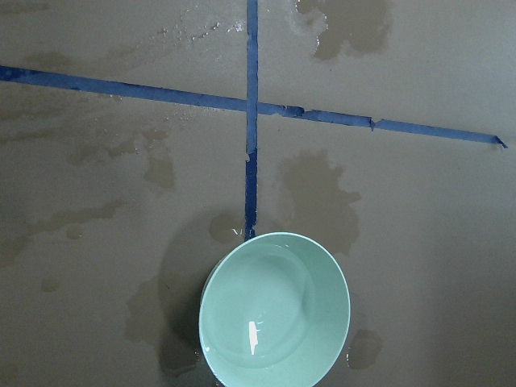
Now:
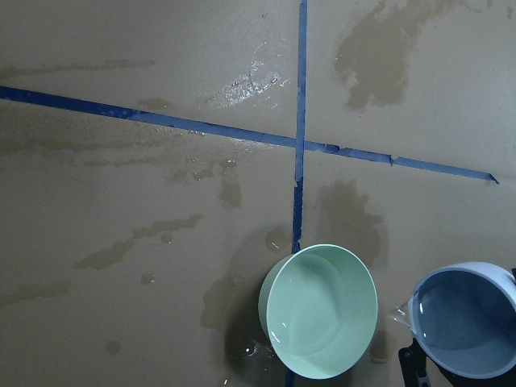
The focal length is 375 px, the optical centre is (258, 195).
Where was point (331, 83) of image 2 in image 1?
[292, 28]
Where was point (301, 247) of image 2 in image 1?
[254, 235]
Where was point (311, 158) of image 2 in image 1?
[267, 124]
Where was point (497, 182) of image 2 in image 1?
[505, 146]
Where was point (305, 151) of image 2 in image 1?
[260, 116]
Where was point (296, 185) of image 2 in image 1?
[248, 158]
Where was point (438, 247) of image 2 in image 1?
[431, 227]
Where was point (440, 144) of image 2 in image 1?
[434, 102]
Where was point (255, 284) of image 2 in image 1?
[197, 283]
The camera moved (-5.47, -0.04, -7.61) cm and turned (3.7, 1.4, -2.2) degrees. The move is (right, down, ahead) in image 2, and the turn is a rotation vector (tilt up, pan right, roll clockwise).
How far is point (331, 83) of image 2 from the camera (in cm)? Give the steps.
Match in image 1: (292, 28)
Lens distortion: small
With the camera's turn undone = (292, 28) rotated by (-3.7, -1.4, 2.2) degrees = (288, 58)
Disparity in x = 288 - 331 = -43 px
Pixels from centre = 288 - 258 = 30 px
Depth = (focal length * move right - pixels from centre * move ahead) / disparity = (375 * (-5.47) - 30 * (-7.61)) / (-43) = (-2051.25 - (-228.3)) / (-43) = -1822.95 / (-43) = 42.4 cm
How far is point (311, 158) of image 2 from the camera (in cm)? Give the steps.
Match in image 1: (267, 124)
Lens distortion: small
With the camera's turn undone = (267, 124) rotated by (-3.7, -1.4, 2.2) degrees = (260, 149)
Disparity in x = 260 - 311 = -51 px
Pixels from centre = 260 - 258 = 2 px
Depth = (focal length * move right - pixels from centre * move ahead) / disparity = (375 * (-5.47) - 2 * (-7.61)) / (-51) = (-2051.25 - (-15.22)) / (-51) = -2036.03 / (-51) = 39.9 cm
